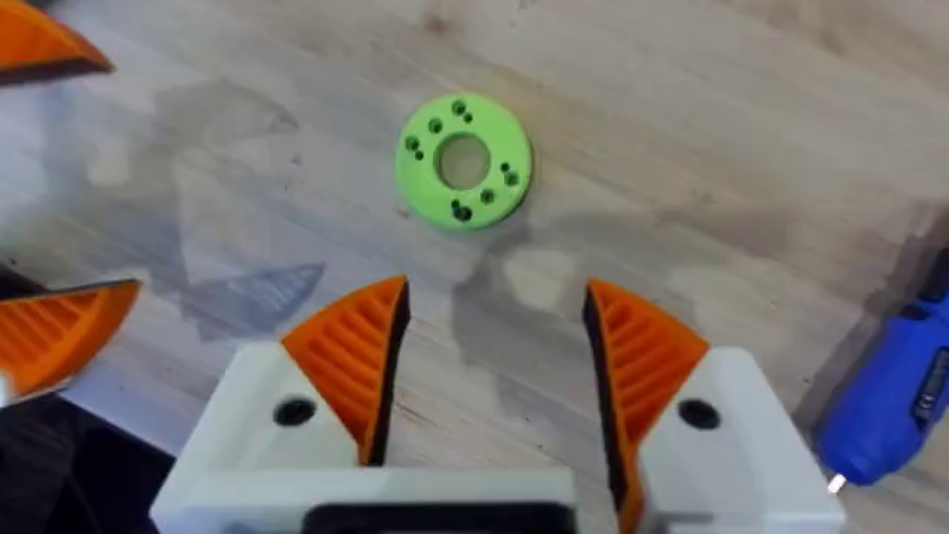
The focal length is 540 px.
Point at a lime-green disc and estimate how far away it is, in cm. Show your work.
Pixel: (463, 113)
Opposite edges: (396, 161), (531, 161)
Apparent size = 531 - 396 = 135 px
Actual size ≈ 8.9 cm
Distance from the camera = focal length · actual size / apparent size = 540 · 8.9 / 135 = 35.6 cm
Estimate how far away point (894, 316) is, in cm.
34.6
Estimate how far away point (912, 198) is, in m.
0.35
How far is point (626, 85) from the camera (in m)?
0.36
